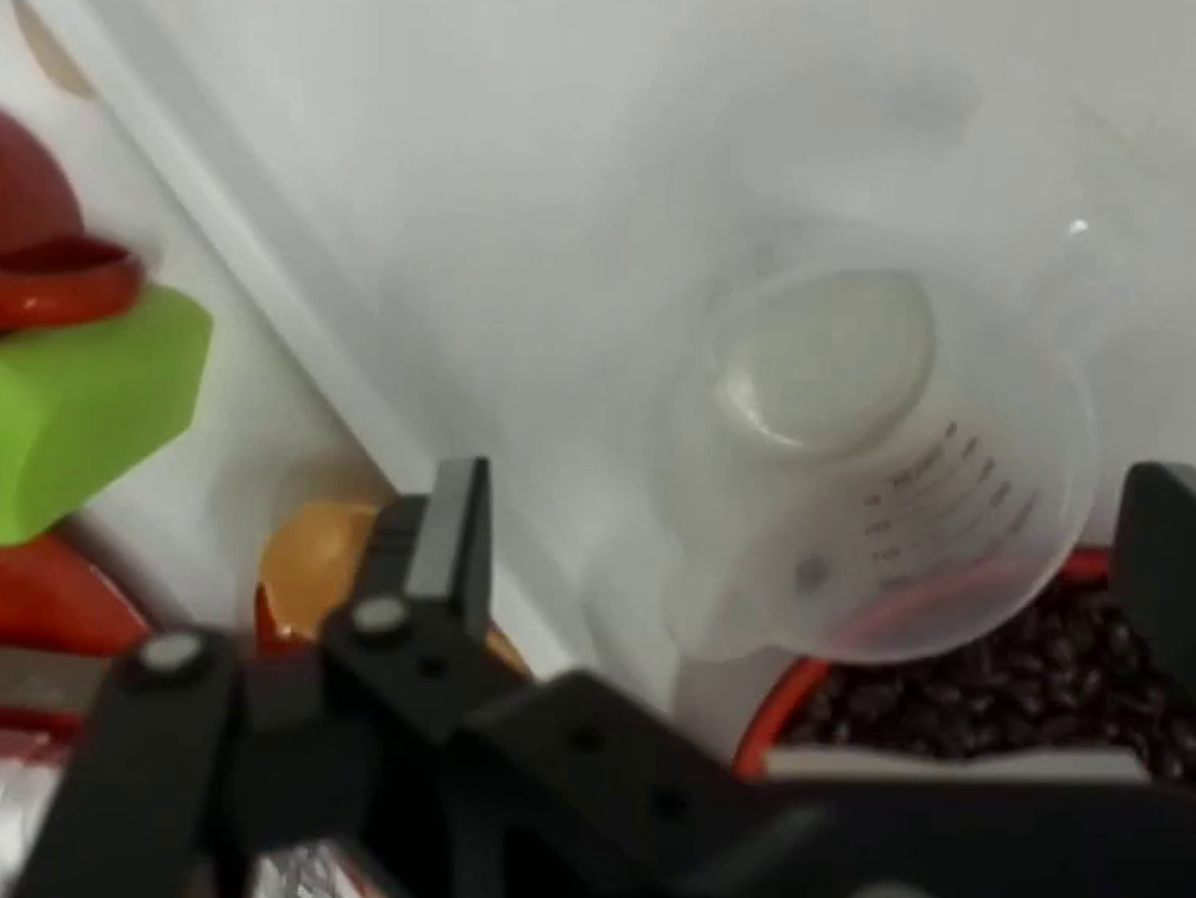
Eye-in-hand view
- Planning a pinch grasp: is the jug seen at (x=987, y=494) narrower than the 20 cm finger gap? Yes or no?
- yes
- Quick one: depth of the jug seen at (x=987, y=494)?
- Roughly 29.2 cm from the viewpoint.
